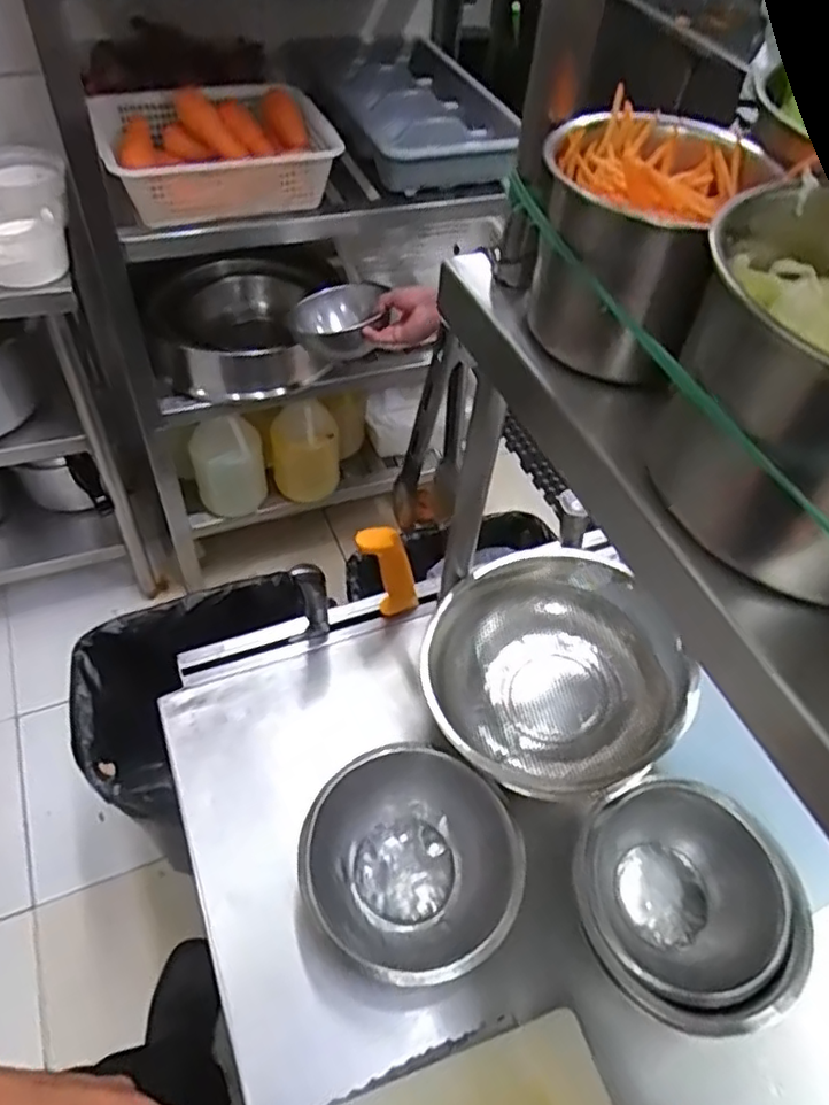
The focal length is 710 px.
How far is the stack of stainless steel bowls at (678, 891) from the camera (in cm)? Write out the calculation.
Opposite edges: (694, 781), (694, 1036)
True size ≈ 19.8 cm
Size in pixels = 1036 − 781 = 255 px
Depth = focal length × true size / size in pixels = 710 × 19.8 / 255 = 55.1 cm
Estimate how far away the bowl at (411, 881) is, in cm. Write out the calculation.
Opposite edges: (411, 744), (411, 988)
True size ≈ 19.5 cm
Size in pixels = 988 − 744 = 244 px
Depth = focal length × true size / size in pixels = 710 × 19.5 / 244 = 56.7 cm
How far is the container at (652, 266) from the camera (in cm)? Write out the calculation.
Opposite edges: (657, 121), (655, 381)
True size ≈ 13.5 cm
Size in pixels = √((657 − 655)² + (381 − 121)²) = 260 px
Depth = focal length × true size / size in pixels = 710 × 13.5 / 260 = 36.9 cm
